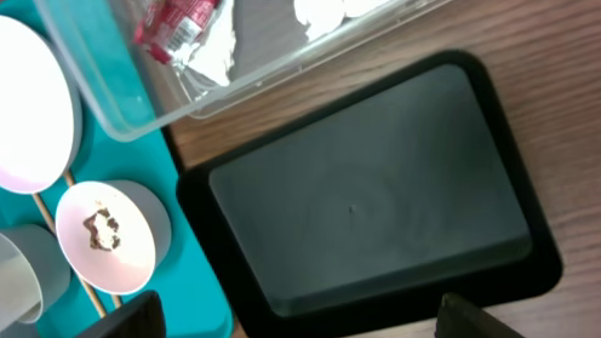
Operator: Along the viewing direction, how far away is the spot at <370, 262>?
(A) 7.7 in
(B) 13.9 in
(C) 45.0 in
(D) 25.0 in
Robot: (B)
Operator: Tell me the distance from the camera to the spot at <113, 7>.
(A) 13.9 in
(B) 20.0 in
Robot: (A)
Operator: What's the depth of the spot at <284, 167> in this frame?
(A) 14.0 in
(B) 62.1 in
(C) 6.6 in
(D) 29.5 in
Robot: (A)
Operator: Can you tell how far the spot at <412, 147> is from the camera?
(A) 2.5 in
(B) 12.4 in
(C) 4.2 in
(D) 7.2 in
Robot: (B)
